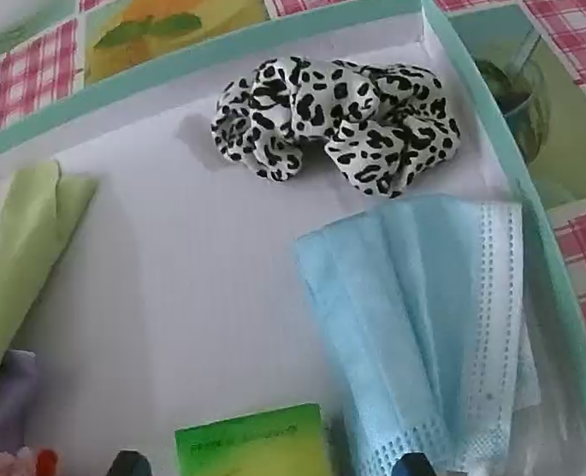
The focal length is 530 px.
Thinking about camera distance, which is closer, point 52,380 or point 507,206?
point 507,206

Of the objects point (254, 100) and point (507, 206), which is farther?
point (254, 100)

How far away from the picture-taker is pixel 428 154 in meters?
0.184

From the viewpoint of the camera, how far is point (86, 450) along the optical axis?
0.583 feet

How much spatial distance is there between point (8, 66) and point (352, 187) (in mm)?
270

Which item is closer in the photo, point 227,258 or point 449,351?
point 449,351

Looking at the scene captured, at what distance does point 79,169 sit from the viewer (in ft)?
0.809

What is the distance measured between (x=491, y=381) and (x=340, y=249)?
6.2cm

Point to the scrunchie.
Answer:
[334, 123]

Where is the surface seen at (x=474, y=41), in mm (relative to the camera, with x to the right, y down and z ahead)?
(85, -95, 228)

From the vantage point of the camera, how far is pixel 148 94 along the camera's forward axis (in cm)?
23.9

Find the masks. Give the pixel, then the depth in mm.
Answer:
(420,320), 148 mm

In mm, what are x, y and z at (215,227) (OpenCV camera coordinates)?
(-31, -5, 209)

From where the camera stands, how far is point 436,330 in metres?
0.147

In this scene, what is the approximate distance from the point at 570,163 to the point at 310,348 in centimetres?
12.5

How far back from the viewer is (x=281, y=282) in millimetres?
191

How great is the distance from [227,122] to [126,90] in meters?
0.066

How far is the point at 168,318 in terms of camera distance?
19.5 centimetres

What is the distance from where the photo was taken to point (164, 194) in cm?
22.4
